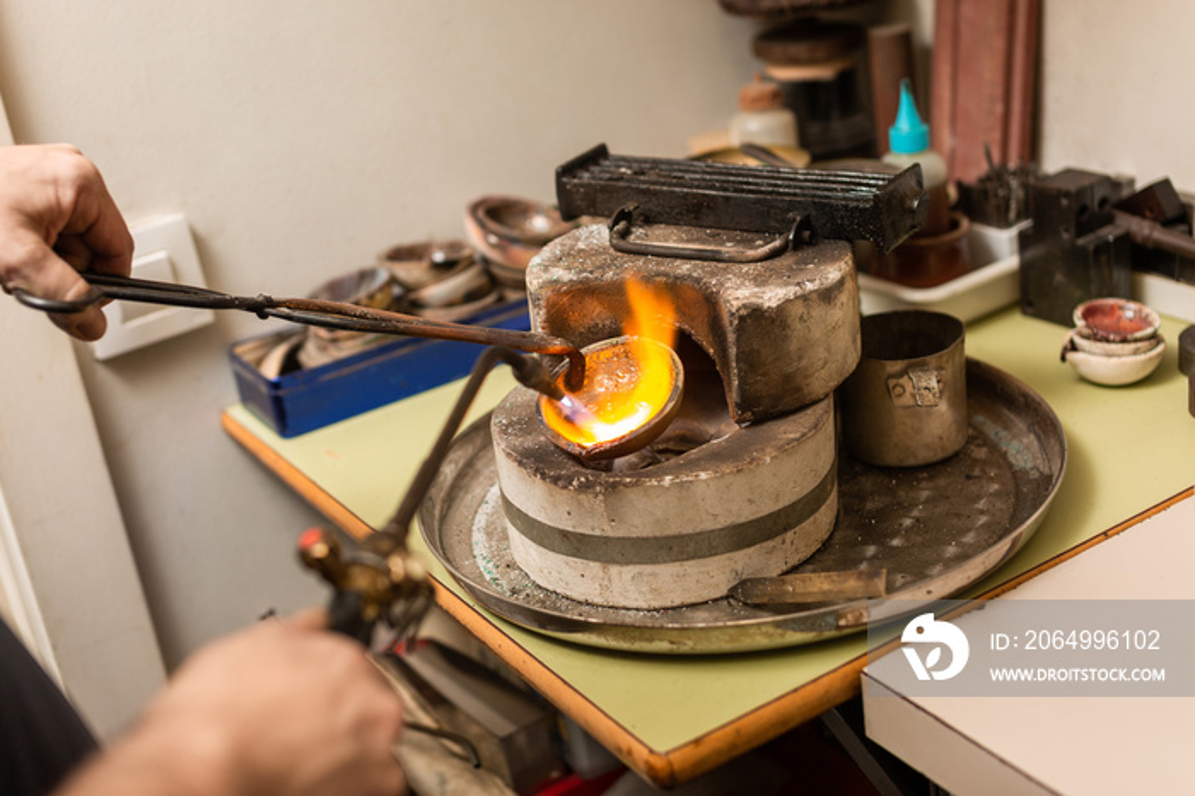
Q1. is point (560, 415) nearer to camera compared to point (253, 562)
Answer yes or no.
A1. Yes.

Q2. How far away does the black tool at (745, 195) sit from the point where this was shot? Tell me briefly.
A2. Roughly 111 centimeters.

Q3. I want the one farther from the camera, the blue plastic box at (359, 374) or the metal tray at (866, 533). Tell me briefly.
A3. The blue plastic box is the farther one.

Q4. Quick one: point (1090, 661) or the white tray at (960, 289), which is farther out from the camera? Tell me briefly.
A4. That's the white tray at (960, 289).

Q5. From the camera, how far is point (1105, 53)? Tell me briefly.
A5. Roughly 139 centimeters.

